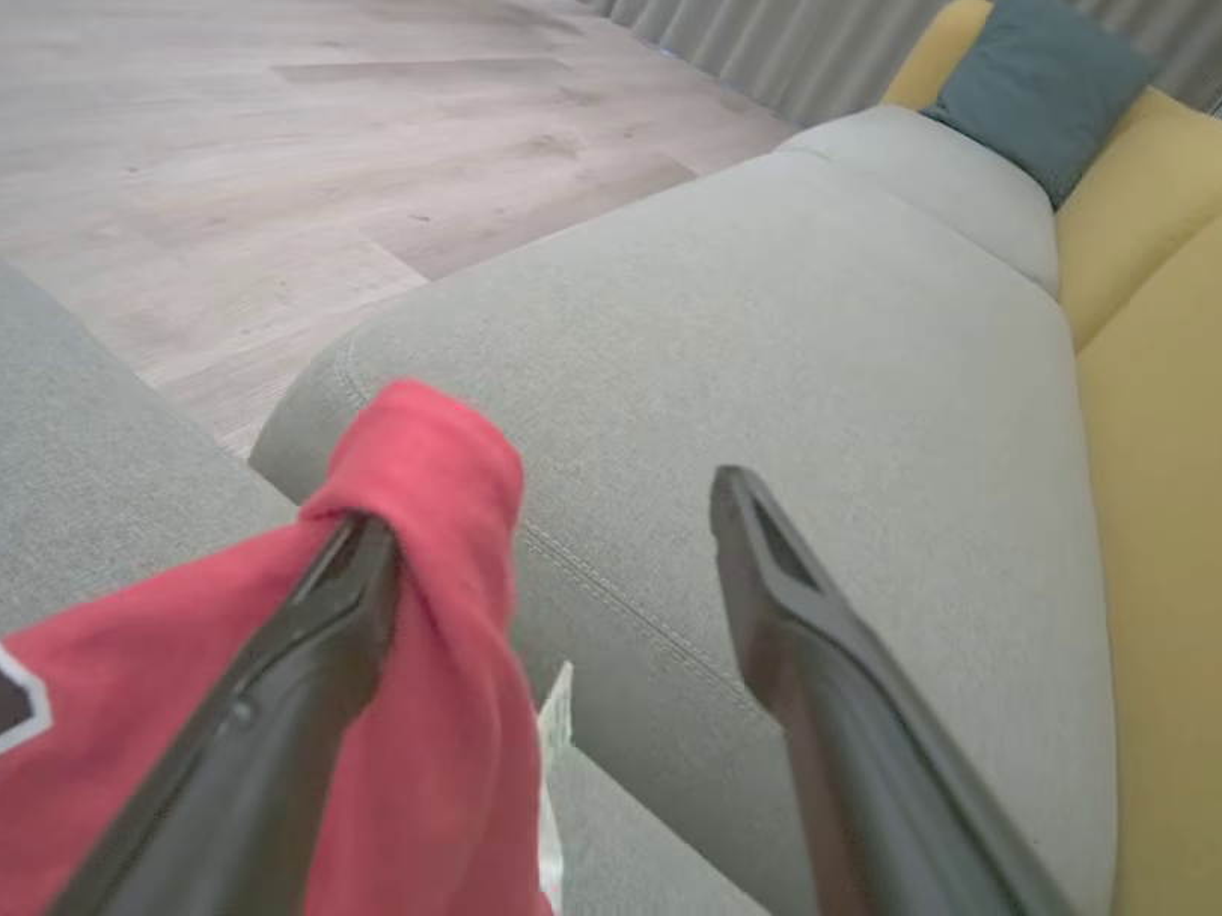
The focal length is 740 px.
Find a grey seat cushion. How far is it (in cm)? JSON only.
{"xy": [763, 323], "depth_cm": 61.8}
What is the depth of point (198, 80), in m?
1.420
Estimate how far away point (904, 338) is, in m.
0.712
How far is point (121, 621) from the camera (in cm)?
10.5
